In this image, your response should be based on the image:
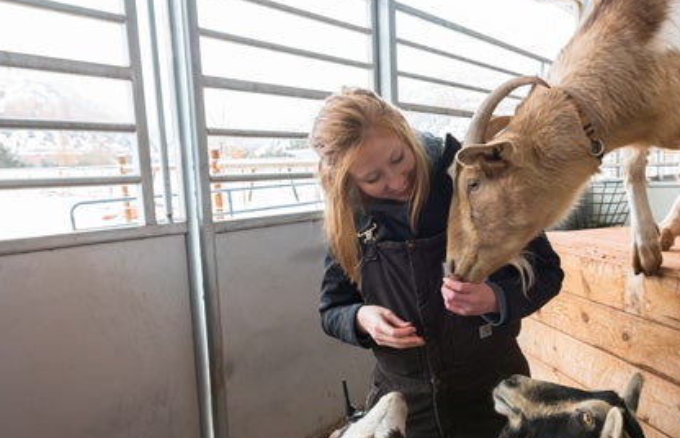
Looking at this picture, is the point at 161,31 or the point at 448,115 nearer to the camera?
the point at 161,31

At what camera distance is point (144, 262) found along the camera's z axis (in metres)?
3.50

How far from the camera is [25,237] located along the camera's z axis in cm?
302

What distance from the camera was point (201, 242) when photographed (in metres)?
3.76

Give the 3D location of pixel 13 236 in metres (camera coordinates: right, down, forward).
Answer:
(-1.56, 0.10, 3.04)

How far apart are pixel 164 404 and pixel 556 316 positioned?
8.06ft

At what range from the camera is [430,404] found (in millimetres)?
1742

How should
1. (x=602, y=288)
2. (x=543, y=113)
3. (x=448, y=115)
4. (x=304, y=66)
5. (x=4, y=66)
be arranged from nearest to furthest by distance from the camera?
(x=543, y=113), (x=602, y=288), (x=4, y=66), (x=304, y=66), (x=448, y=115)

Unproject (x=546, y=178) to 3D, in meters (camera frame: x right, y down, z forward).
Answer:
(0.56, -0.11, 1.55)

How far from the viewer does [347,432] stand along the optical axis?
1769 mm

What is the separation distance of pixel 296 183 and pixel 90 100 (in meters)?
1.65

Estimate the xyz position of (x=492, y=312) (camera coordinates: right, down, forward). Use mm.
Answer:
(433, 266, 1605)

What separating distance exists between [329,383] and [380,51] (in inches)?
110

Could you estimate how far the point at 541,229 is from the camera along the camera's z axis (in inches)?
64.5

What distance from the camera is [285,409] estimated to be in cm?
426

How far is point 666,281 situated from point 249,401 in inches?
121

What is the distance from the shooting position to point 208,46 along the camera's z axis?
3.88m

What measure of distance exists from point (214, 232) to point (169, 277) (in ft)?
1.31

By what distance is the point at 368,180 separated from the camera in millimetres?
1758

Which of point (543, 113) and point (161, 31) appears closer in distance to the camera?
point (543, 113)

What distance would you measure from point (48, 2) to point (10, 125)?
0.64m

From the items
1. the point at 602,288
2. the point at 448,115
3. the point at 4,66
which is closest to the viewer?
the point at 602,288

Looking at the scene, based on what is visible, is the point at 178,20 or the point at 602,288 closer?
the point at 602,288
